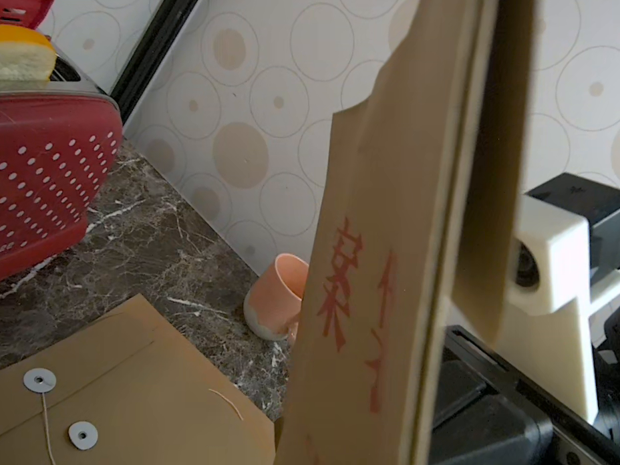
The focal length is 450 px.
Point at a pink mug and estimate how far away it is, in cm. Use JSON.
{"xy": [273, 301], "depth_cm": 61.6}
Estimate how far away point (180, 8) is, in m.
0.71
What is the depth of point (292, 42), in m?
0.71
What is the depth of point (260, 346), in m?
0.64
